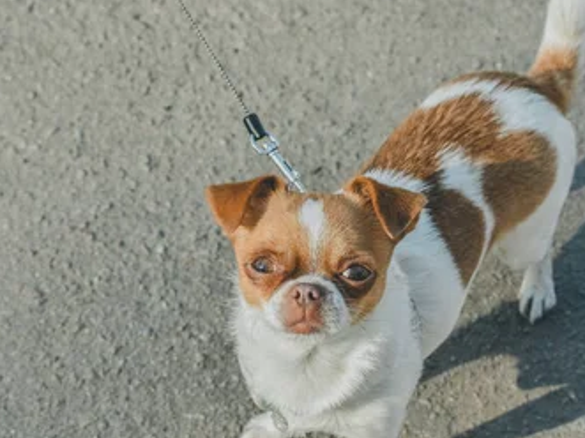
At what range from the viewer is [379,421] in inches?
117

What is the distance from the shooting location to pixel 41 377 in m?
3.73

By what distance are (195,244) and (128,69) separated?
1004 millimetres

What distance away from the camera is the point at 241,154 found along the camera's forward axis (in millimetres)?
4272

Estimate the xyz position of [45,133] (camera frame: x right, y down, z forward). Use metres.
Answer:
(-1.03, -0.36, 4.40)

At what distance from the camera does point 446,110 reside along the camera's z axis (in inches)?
132

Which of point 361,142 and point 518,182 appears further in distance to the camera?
point 361,142

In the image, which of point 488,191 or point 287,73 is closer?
point 488,191

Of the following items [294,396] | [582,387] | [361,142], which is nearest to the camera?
[294,396]

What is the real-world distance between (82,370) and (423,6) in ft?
7.43

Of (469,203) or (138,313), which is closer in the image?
(469,203)

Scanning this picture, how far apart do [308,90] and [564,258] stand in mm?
1315

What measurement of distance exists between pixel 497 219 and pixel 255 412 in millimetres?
1084

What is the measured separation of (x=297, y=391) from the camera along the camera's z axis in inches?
115

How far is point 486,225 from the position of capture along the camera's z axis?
3202 millimetres

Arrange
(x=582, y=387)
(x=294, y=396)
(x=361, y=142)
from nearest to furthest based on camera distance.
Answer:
(x=294, y=396)
(x=582, y=387)
(x=361, y=142)

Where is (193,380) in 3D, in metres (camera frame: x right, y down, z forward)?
(-0.35, 0.57, 3.69)

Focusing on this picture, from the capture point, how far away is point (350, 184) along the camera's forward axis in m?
2.74

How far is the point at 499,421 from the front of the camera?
357 centimetres

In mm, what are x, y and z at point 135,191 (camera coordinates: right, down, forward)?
(-630, -109, 4204)

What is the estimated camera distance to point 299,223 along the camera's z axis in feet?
8.55

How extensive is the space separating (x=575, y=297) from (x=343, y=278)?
1587mm

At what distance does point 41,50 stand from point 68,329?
1.44 m
